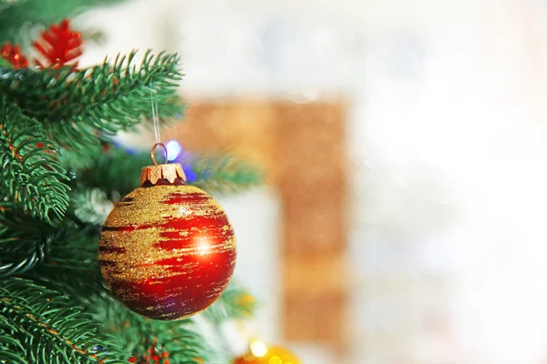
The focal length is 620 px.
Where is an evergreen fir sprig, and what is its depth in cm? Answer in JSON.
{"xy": [224, 174], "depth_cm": 38.2}
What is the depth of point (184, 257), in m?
0.248
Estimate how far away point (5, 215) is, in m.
0.281
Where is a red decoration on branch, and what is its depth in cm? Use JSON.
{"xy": [59, 45], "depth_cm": 29.7}
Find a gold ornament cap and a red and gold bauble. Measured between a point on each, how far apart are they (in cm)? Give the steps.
Gold ornament cap: at (161, 171), depth ≈ 26.7 cm
Red and gold bauble: at (168, 247), depth ≈ 24.8 cm
Difference across the image ≈ 3.1 cm
Depth difference = 26.7 - 24.8 = 1.9 cm
Distance = √(difference across the image² + depth difference²) = √(3.1² + 1.9²) = 3.6 cm
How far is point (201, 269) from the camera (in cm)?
25.1
